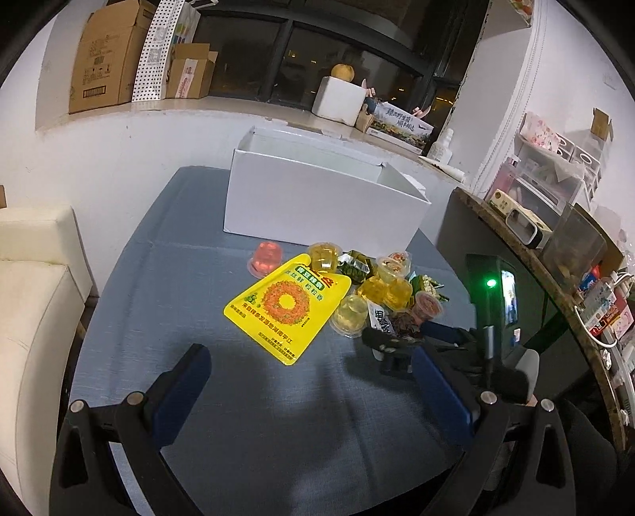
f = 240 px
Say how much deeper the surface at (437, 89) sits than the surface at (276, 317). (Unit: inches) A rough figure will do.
24 in.

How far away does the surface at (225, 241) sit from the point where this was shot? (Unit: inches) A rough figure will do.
12 in.

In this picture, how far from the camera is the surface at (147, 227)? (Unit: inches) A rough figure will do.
11 in.

